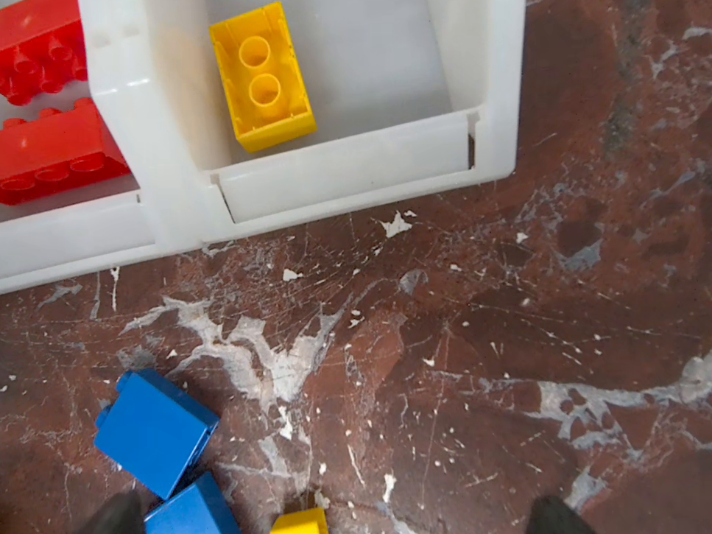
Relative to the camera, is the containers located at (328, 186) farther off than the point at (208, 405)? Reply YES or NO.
NO
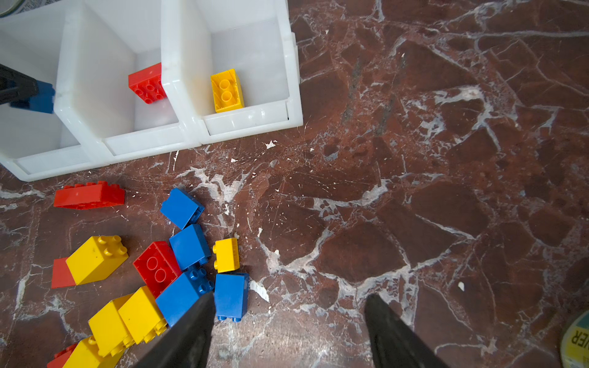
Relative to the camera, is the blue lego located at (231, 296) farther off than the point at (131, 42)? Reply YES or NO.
NO
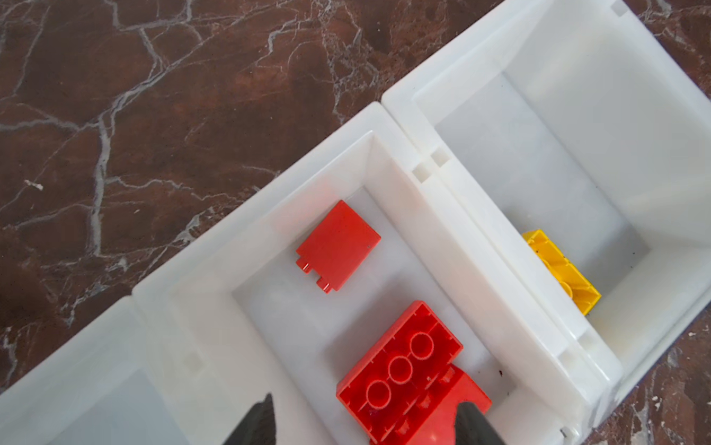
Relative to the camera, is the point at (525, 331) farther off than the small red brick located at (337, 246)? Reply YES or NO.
NO
